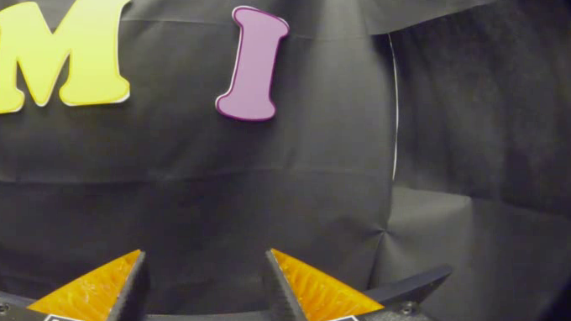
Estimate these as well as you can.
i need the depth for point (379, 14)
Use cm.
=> about 49.5 cm
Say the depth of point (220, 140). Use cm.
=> about 47.1 cm
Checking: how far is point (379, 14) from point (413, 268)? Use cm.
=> about 61.9 cm
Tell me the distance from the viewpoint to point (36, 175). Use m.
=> about 0.332 m
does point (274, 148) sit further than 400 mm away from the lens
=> yes
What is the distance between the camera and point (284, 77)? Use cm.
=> about 50.4 cm
